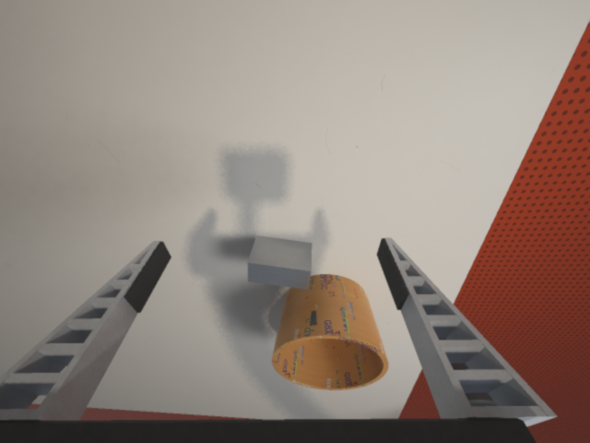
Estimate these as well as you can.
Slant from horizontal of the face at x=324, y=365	86 degrees
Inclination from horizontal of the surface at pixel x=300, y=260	90 degrees
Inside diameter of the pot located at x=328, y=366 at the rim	9.9 cm
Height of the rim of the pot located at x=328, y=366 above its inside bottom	6.5 cm
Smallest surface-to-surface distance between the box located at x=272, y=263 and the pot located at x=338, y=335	2.0 cm
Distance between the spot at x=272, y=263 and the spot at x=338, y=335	7.9 cm
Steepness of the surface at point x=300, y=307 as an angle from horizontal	85 degrees
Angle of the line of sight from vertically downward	35 degrees
